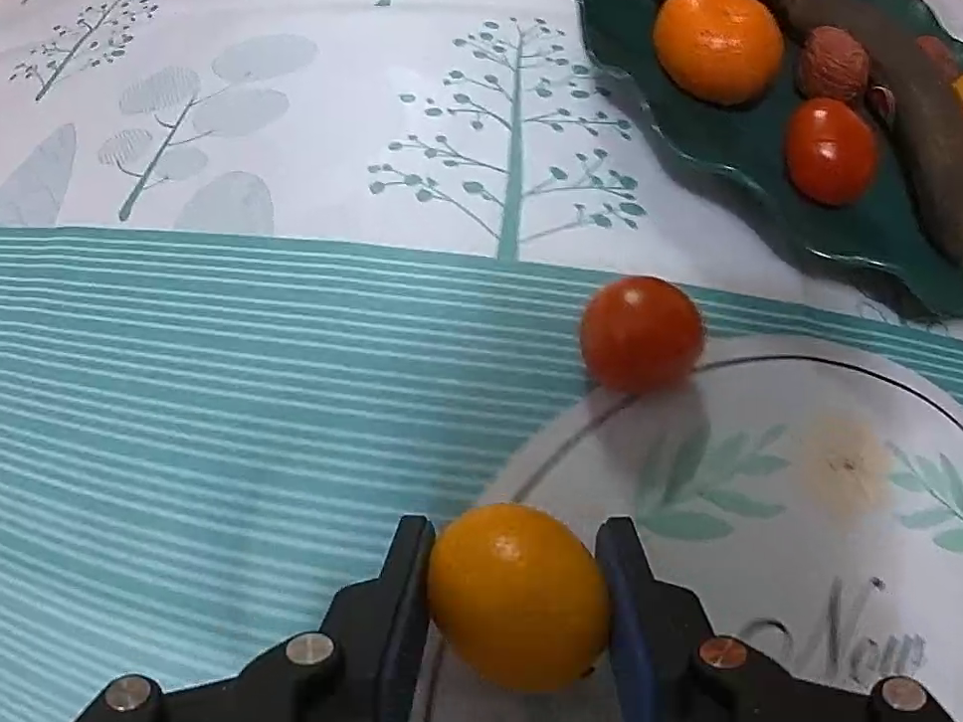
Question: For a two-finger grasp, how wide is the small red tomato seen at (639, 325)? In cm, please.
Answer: Close to 3 centimetres.

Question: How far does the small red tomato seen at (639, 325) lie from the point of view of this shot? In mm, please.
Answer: About 131 millimetres from the camera.

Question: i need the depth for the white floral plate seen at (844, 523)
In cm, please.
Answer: Estimated at 14 centimetres.

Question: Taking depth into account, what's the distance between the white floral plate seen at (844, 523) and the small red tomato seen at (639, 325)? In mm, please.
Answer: Roughly 75 millimetres.

